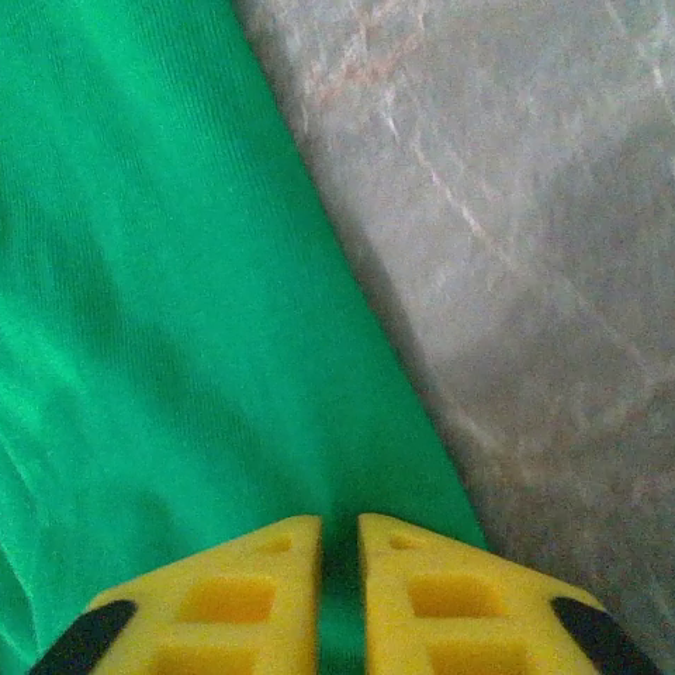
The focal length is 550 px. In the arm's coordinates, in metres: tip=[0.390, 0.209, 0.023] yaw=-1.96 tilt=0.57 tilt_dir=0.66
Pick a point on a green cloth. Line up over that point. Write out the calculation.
Green cloth: pixel (141, 369)
Going straight down, the gripper lands at: (341, 539)
Offset right in the picture ≈ -0.044 m
Offset up in the picture ≈ 0.025 m
Picture right, in the arm's axes = (cos(yaw), sin(yaw)) = (cos(-1.96), sin(-1.96)) = (-0.379, -0.925)
Picture up, in the arm's axes = (-sin(yaw), cos(yaw)) = (0.925, -0.379)
Move = offset right * picture right + offset up * picture up = -0.044 * (-0.379, -0.925) + 0.025 * (0.925, -0.379) = (0.040, 0.031) m
New position = tip + move = (0.390, 0.209) + (0.040, 0.031) = (0.430, 0.240) m
Distance to move = sqrt(0.040^2 + 0.031^2) = 0.051 m
Lined up already (within 0.02 m)? 0.051 >= 0.02, so no
